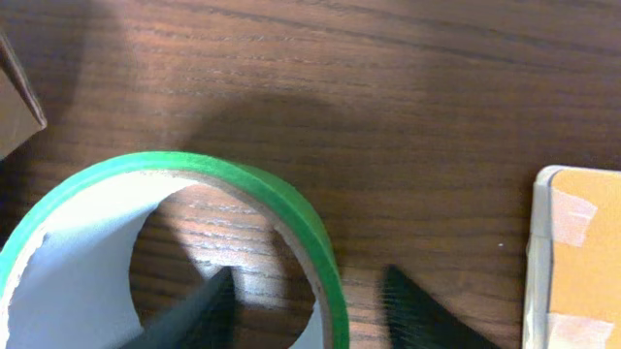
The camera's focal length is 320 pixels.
> How far is the spot at (x=191, y=200) from where the picture was taken? I need it in cm. Round it.
roughly 12 cm
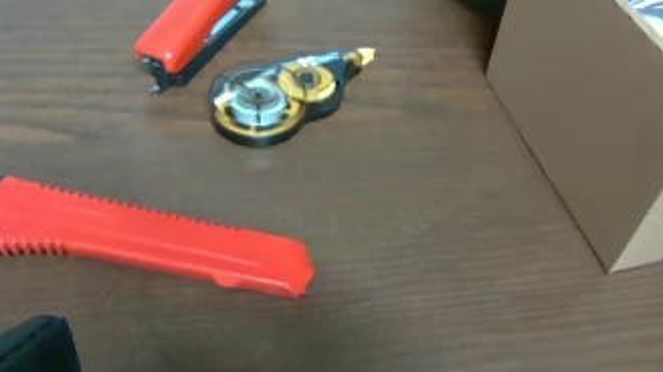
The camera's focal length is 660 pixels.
> How far is the spot at (x=552, y=104) from where the picture was taken? I need it in cm. Round it.
roughly 30 cm
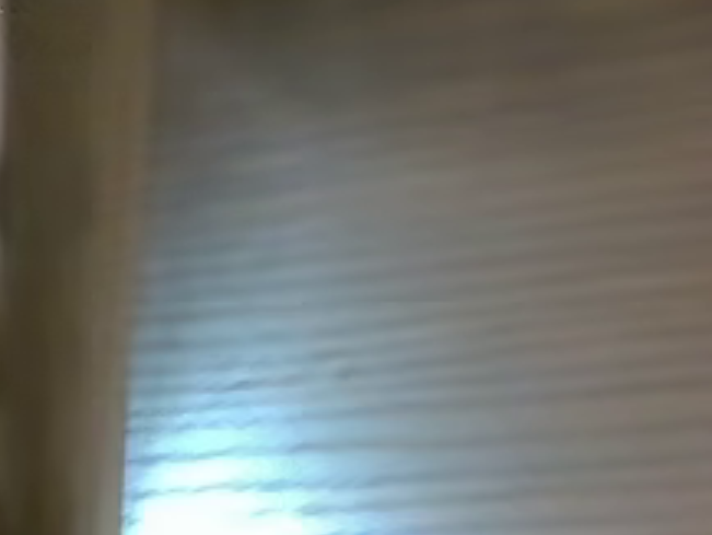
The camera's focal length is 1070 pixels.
> How far is the spot at (x=228, y=188) from where the picture was taken? I need it in cm. Round it.
roughly 16 cm
